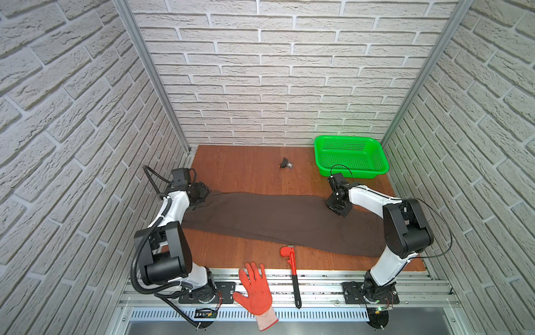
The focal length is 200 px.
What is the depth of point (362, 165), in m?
1.178
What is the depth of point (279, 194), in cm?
104.3
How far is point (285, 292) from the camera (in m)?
0.769
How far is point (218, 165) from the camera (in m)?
1.157
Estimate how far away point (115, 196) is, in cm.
70.1
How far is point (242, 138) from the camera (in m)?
1.221
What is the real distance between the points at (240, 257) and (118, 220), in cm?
46.8
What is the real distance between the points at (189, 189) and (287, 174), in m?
0.583
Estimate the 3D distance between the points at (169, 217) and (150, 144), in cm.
55.9
